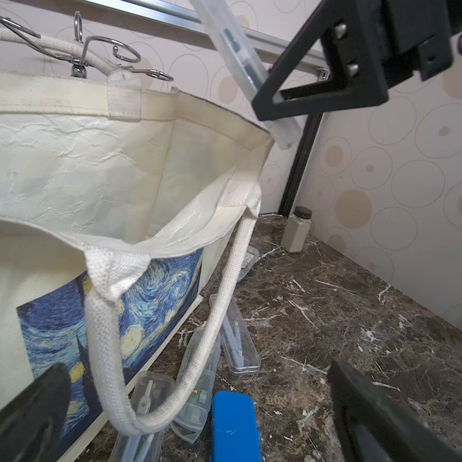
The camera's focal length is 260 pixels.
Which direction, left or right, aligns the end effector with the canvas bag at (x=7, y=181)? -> left
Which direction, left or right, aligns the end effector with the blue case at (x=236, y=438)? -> right
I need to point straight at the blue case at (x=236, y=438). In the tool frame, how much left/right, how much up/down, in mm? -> right: 40 and down: 222
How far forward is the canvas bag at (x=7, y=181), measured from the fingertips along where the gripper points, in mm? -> 164
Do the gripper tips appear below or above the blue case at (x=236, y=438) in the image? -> above
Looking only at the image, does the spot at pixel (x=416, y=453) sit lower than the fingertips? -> yes
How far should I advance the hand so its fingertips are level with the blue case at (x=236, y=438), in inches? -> 3.5
